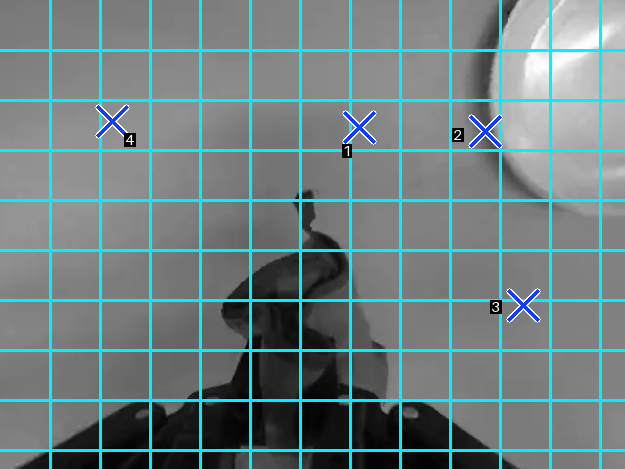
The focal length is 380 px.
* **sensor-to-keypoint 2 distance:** 0.295m
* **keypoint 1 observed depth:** 0.304m
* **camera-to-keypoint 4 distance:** 0.323m
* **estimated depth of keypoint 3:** 0.339m
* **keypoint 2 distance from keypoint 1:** 0.098m
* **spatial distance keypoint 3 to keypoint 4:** 0.398m
